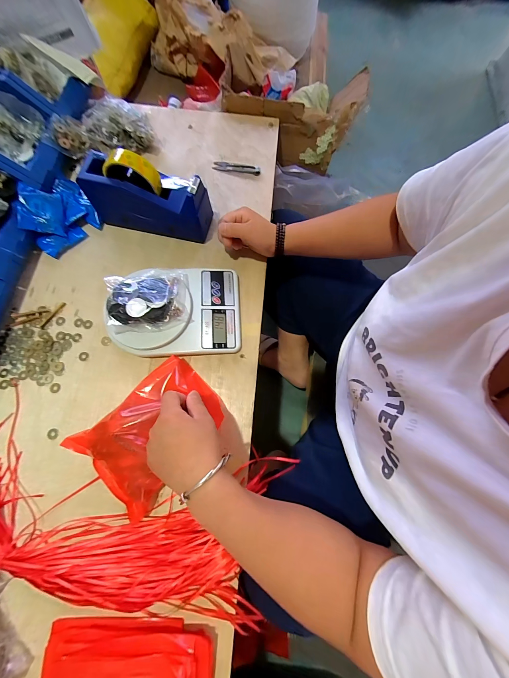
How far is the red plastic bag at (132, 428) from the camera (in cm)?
35.4
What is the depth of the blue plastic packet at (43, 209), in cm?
44.7
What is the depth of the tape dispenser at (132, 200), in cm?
43.3
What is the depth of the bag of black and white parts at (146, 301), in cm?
39.7
